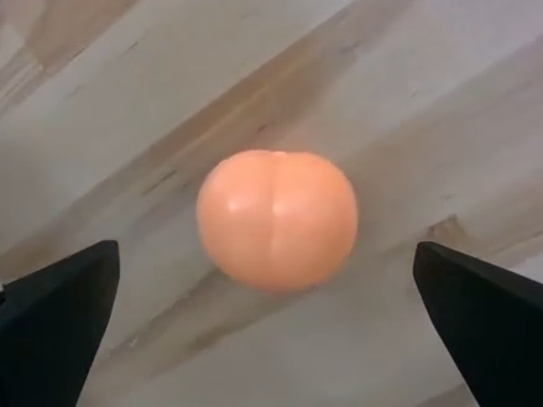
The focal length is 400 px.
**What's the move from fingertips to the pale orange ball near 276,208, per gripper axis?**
0.1 inches to the right, then 0.3 inches up, then 0.6 inches forward

